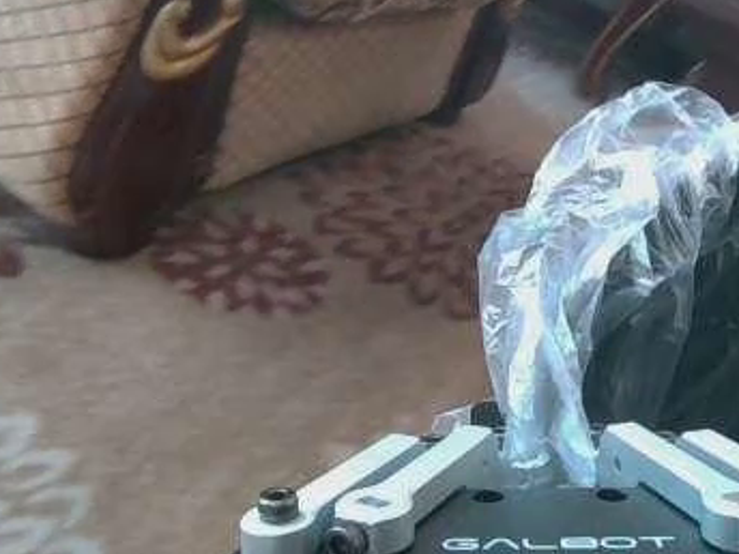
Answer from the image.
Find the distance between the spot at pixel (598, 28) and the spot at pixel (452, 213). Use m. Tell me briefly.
Roughly 1.601 m in a straight line.
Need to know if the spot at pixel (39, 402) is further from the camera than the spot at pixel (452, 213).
No.
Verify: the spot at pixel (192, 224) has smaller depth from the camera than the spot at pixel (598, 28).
Yes.
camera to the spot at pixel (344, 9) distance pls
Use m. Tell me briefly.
I'd estimate 0.959 m.
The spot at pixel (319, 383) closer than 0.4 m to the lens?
No.
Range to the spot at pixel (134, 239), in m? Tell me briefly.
Somewhere near 0.958 m.
